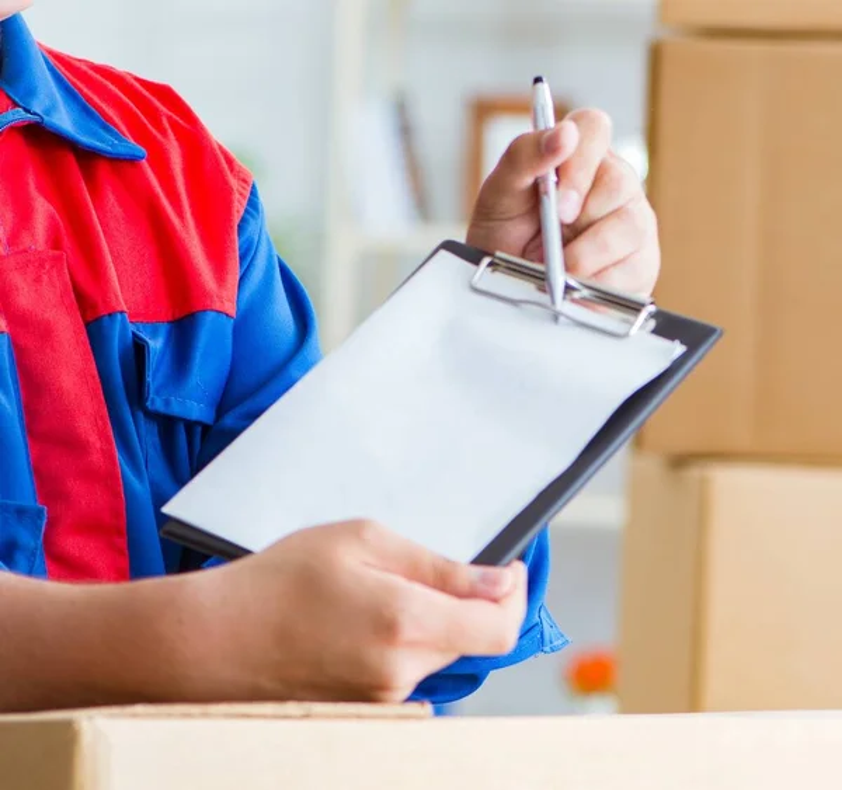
the pen at (549,201) to the clipboard at (599,448) dist = 229 mm
the blank white paper at (425,420) depth value = 1006 mm
relative depth the surface at (837,239) wrt the metal clipboard clip at (576,296) = 631 mm
viewer distance to the pen at (549,201) = 1155 mm
the clipboard at (599,448) range from camera = 971 mm
